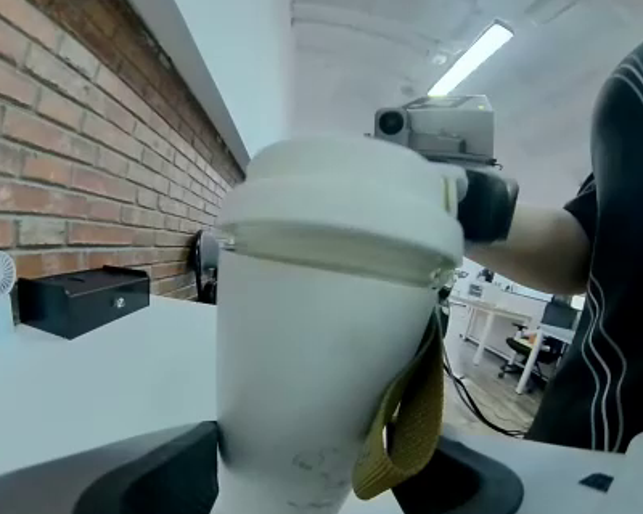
the white bottle near (307, 379) observed depth: 5.2 cm
pixel (176, 212) z distance from camera: 83.1 cm
pixel (243, 368) depth value: 5.6 cm
pixel (98, 148) depth value: 40.5 cm
greater camera distance (pixel (182, 386), pixel (315, 460)): pixel (182, 386)
